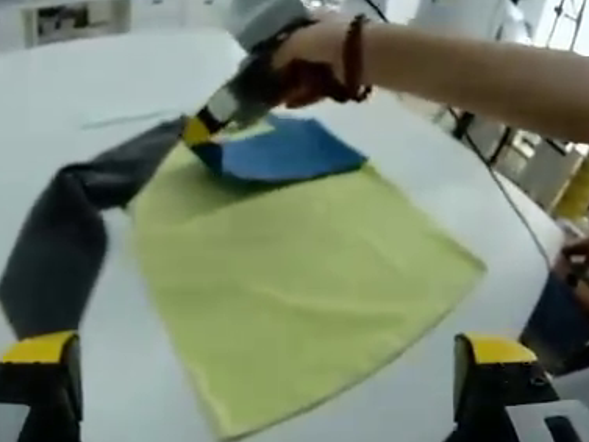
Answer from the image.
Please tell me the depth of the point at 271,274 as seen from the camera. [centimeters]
31.1cm, roughly.
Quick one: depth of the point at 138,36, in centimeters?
It's 79.2cm away.
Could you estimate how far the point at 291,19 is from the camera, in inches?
It's about 9.5in away.
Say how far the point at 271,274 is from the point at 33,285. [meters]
Roughly 0.224m in a straight line.
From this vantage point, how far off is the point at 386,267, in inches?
Close to 13.9in.
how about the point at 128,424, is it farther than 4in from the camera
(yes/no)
yes
